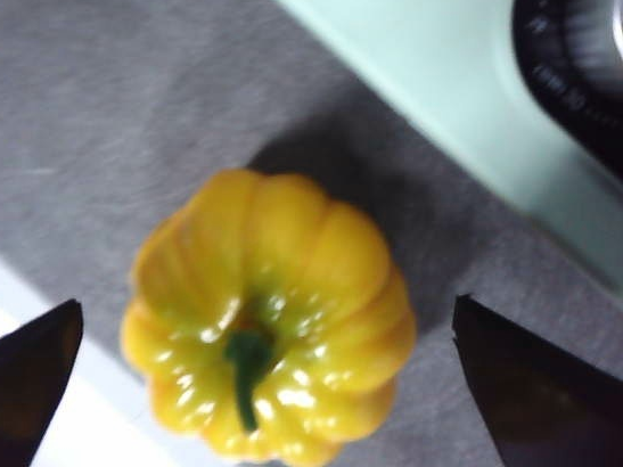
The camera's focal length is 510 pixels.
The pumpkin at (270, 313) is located 0.2 cm from the end effector's fingertips.
